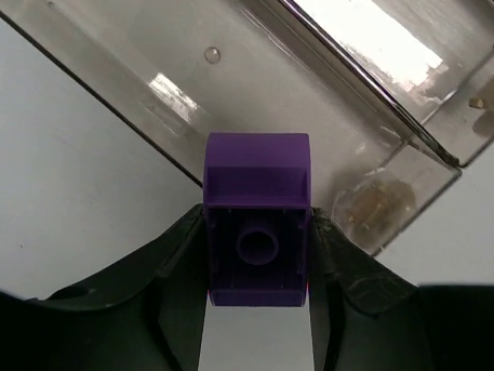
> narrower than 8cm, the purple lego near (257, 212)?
yes
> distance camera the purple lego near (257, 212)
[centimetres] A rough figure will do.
13cm
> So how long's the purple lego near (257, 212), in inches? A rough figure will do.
2in
